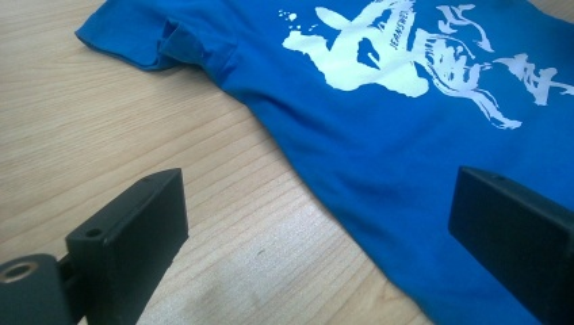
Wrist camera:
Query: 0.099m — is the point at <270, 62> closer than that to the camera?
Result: No
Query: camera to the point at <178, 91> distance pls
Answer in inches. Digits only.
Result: 7.4
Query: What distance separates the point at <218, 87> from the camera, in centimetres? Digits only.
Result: 19.2
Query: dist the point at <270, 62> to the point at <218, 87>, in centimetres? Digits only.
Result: 3.8
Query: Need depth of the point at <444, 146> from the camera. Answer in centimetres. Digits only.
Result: 17.7
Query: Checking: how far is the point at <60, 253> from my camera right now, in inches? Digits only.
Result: 5.0
